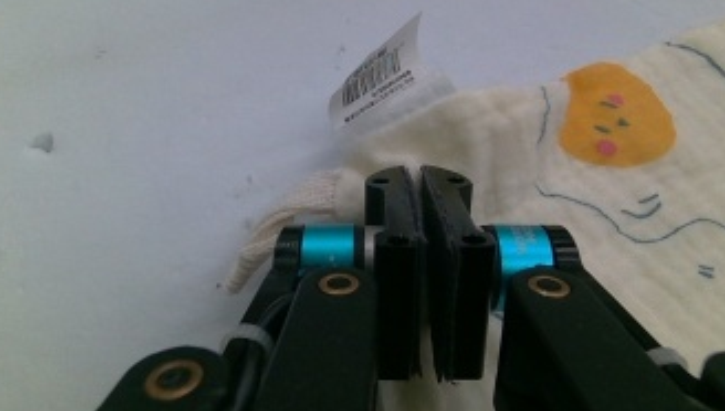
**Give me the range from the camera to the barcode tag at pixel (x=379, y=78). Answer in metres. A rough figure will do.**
About 0.11 metres.

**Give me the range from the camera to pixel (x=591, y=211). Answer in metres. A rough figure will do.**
About 0.12 metres.

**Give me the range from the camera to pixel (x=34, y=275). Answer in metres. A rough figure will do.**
About 0.11 metres.

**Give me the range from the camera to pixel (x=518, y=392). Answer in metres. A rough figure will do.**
About 0.07 metres.

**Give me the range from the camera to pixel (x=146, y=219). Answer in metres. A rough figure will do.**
About 0.11 metres.

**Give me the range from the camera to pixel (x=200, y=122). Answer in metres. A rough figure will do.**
About 0.13 metres.

